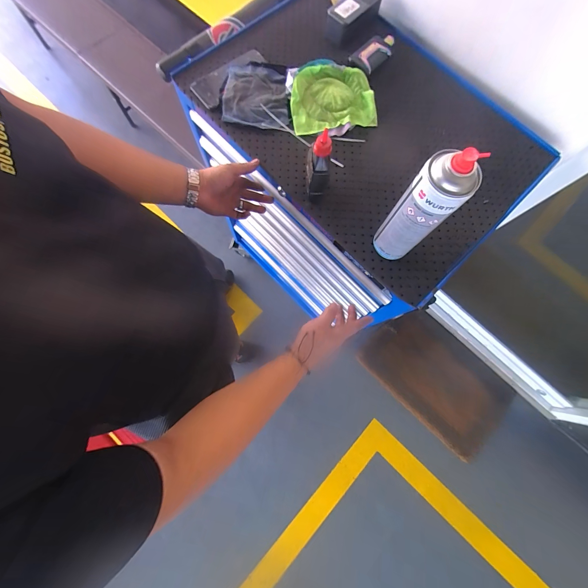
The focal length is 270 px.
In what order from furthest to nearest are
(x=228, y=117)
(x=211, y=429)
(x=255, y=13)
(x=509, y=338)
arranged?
1. (x=509, y=338)
2. (x=255, y=13)
3. (x=228, y=117)
4. (x=211, y=429)

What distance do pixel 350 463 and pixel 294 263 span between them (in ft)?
3.293

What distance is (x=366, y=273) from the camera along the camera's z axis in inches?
20.43

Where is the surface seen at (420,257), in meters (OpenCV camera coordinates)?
(0.230, -0.067, 0.498)

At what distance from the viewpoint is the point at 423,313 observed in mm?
1425

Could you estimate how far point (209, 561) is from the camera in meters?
1.219

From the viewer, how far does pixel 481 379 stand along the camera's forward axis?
1353 mm

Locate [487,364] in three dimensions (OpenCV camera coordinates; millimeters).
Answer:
(964, 352, 1366)

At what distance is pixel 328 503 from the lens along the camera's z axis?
1.261 metres

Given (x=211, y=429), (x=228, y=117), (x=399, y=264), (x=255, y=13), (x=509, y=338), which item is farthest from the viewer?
(x=509, y=338)

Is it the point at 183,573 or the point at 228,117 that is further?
the point at 183,573

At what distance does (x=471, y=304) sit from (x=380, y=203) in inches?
69.37

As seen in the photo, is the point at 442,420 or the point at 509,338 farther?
the point at 509,338

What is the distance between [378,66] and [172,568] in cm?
196.1

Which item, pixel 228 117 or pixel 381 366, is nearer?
pixel 228 117

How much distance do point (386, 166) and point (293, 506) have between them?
4.494 ft

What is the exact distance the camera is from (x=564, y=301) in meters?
1.544

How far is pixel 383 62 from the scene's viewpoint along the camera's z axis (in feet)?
1.946

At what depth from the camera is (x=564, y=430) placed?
1290 millimetres

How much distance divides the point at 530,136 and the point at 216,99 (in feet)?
2.121

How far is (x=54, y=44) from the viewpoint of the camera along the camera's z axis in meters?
1.859

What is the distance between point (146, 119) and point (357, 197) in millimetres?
1258

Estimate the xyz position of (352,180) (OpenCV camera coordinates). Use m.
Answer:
(0.114, -0.223, 0.538)
